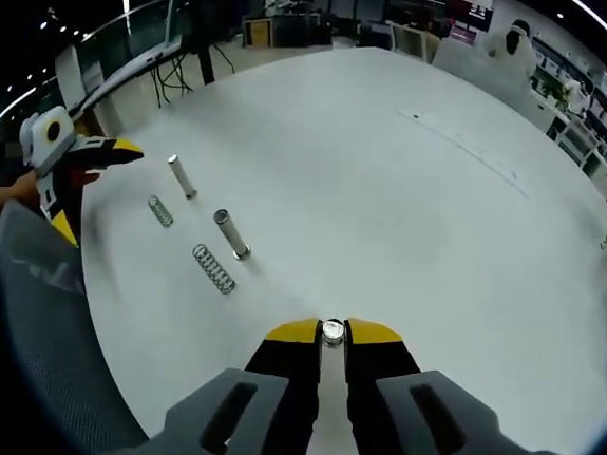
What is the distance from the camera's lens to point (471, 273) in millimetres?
173

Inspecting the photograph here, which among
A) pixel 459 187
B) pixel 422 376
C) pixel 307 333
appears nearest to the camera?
pixel 422 376

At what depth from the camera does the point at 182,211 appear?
0.762ft

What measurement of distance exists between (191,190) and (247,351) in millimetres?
185

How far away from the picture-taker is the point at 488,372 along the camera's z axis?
0.379ft

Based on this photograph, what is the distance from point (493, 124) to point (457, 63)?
0.561m

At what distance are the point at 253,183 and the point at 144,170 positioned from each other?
210 millimetres

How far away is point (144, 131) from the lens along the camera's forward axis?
37.3 cm

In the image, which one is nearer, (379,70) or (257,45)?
(379,70)

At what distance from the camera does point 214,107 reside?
1.263ft

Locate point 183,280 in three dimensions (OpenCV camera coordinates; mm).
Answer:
(-114, 49, 186)

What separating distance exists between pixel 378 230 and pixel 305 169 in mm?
113

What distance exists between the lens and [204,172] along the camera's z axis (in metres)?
0.267

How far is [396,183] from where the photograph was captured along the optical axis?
0.243 meters

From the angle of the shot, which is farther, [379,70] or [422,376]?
[379,70]

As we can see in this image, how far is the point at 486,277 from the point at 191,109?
577 millimetres

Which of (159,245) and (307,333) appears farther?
(159,245)

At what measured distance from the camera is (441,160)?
26.8cm

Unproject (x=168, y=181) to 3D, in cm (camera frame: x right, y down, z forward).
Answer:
(-18.8, -6.2, 26.5)

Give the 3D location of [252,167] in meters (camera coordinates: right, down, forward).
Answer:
(-0.064, -0.074, 0.266)

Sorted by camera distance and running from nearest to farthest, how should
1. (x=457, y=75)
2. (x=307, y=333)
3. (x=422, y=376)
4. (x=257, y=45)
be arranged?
1. (x=422, y=376)
2. (x=307, y=333)
3. (x=457, y=75)
4. (x=257, y=45)

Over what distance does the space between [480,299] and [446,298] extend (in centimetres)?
4.3

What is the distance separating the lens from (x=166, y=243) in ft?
0.687
